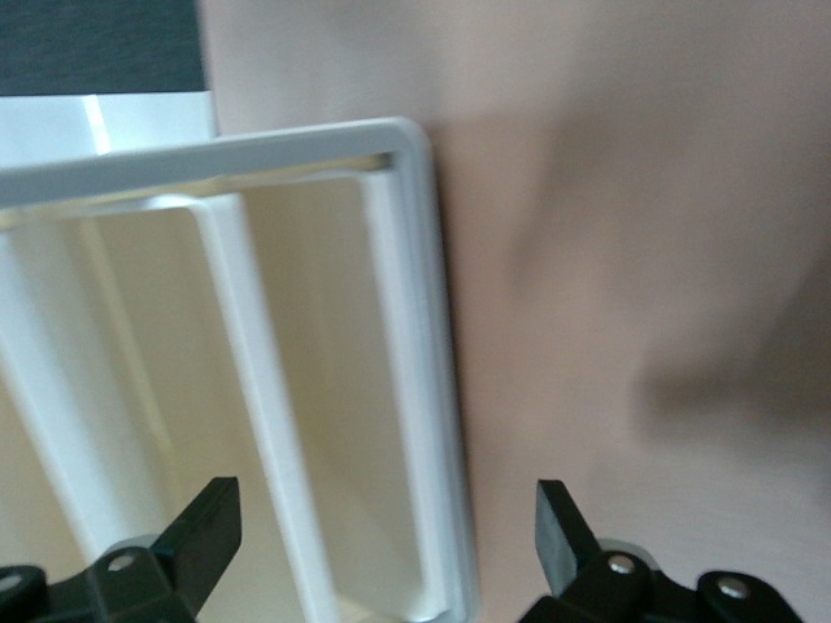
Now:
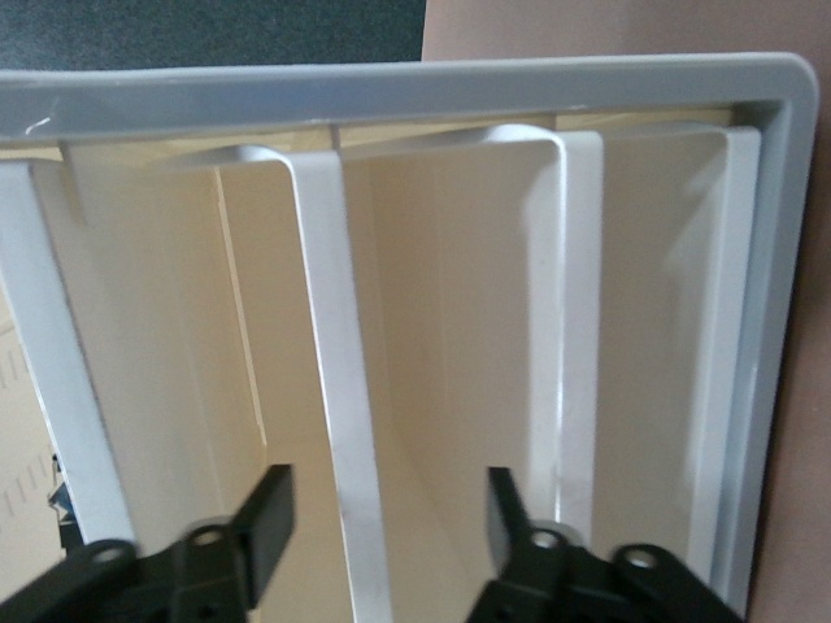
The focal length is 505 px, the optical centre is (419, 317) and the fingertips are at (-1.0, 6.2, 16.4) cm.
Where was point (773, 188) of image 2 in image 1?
[410, 213]
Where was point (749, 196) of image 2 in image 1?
[401, 219]
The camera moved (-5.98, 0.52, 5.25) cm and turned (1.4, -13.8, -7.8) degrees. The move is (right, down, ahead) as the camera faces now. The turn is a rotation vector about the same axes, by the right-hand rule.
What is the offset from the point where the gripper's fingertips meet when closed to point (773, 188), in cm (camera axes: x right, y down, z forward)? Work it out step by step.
Match in image 1: (410, 213)
Lens distortion: small
Without the rotation = (410, 213) rotated by (-1.4, 13.8, 7.8) degrees = (547, 231)
Parallax in x = 547 - 773 = -226 px
Pixels from centre = 547 - 419 = 128 px
Depth = (focal length × move right - pixels from centre × move ahead) / parallax = (505 × (-5.98) - 128 × 5.25) / (-226) = (-3019.9 - 672) / (-226) = -3691.9 / (-226) = 16.3 cm
Right of the camera ≈ 11.6 cm
Down from the camera ≈ -4.2 cm
From the fingertips = (right, down, depth) - fingertips = (11.6, -4.2, 16.3) - (-1.0, 6.2, 16.4) = (12.6, -10.4, -0.1) cm
Between the fingers? no
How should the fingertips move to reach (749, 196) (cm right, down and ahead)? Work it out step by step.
Match in image 1: (401, 219)
Lens distortion: small
Without the rotation = (401, 219) rotated by (-1.4, 13.8, 7.8) degrees = (537, 236)
Parallax in x = 537 - 749 = -212 px
Pixels from centre = 537 - 419 = 118 px
Depth = (focal length × move right - pixels from centre × move ahead) / parallax = (505 × (-5.98) - 118 × 5.25) / (-212) = (-3019.9 - 619.5) / (-212) = -3639.4 / (-212) = 17.2 cm
Right of the camera ≈ 11.4 cm
Down from the camera ≈ -4.2 cm
From the fingertips = (right, down, depth) - fingertips = (11.4, -4.2, 17.2) - (-1.0, 6.2, 16.4) = (12.4, -10.4, 0.8) cm
Between the fingers? no
